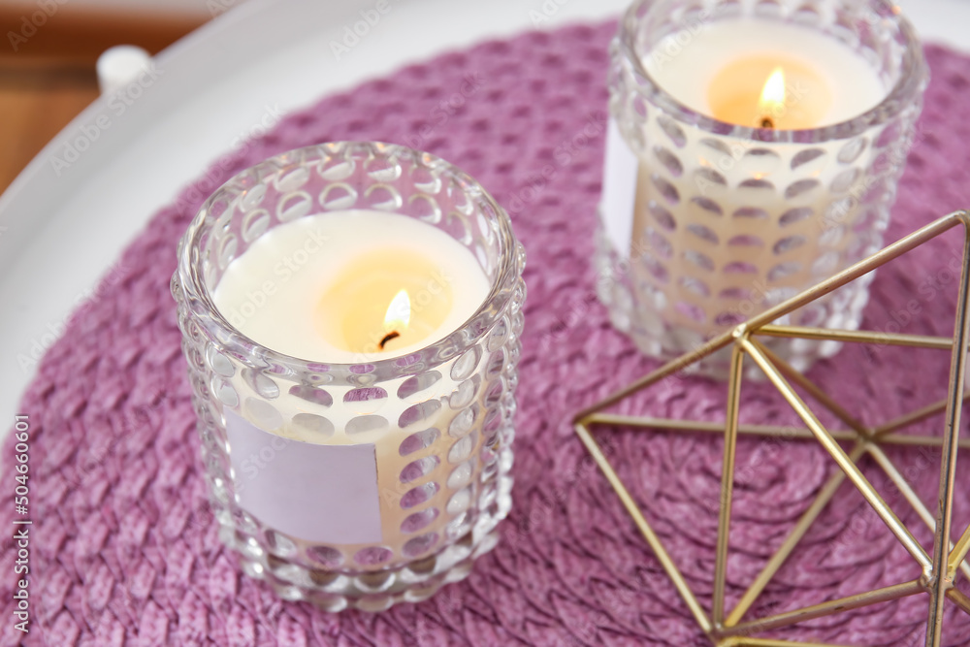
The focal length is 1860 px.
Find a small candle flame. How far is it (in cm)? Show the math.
Pixel: (772, 97)
Endpoints: (766, 127), (779, 67)
Span in pixels = sqrt((779 - 766)^2 + (127 - 67)^2) = 61 px
Real span ≈ 1.5 cm
Depth = focal length * real span / span in pixels = 1860 * 1.5 / 61 = 45.7 cm
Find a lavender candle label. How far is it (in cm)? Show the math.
Pixel: (306, 484)
Endpoints: (230, 451), (379, 519)
Span in pixels = sqrt((379 - 230)^2 + (519 - 451)^2) = 164 px
Real span ≈ 3.6 cm
Depth = focal length * real span / span in pixels = 1860 * 3.6 / 164 = 40.8 cm
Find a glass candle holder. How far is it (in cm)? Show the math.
Pixel: (366, 422)
Endpoints: (339, 143), (366, 608)
Span in pixels = sqrt((366 - 339)^2 + (608 - 143)^2) = 466 px
Real span ≈ 10.3 cm
Depth = focal length * real span / span in pixels = 1860 * 10.3 / 466 = 41.1 cm
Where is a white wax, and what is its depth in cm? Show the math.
Pixel: (313, 269)
Endpoints: (212, 296), (476, 261)
Span in pixels = sqrt((476 - 212)^2 + (296 - 261)^2) = 266 px
Real span ≈ 6.0 cm
Depth = focal length * real span / span in pixels = 1860 * 6.0 / 266 = 42.0 cm
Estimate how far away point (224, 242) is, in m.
0.42
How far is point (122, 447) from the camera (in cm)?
46.0
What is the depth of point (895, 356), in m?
0.49
